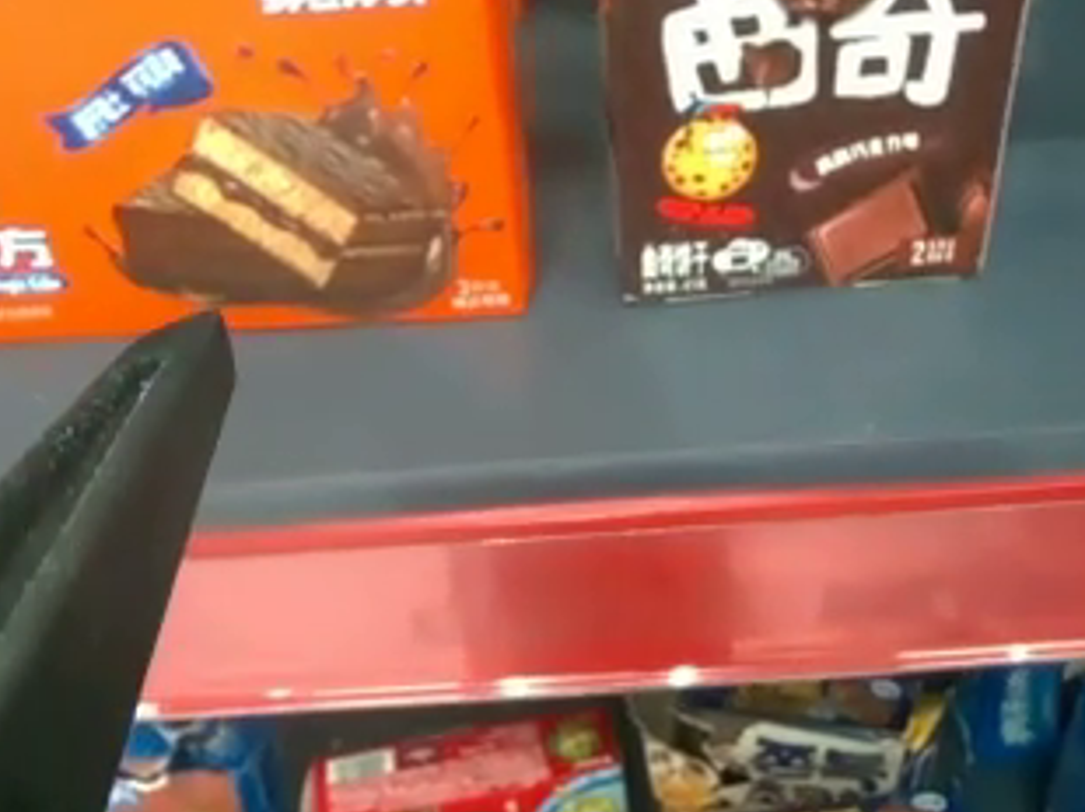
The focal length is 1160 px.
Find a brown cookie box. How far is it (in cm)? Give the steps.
Pixel: (827, 29)
Edge pixels: (603, 42), (1020, 42)
Span in the image = 1020 - 603 = 417 px
Real span: about 9.1 cm
Depth = focal length * real span / span in the image = 1160 * 9.1 / 417 = 25.3 cm
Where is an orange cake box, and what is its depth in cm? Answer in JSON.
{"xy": [96, 99], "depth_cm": 25.1}
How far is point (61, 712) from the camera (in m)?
0.086
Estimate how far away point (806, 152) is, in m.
0.260
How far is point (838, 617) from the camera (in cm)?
24.1
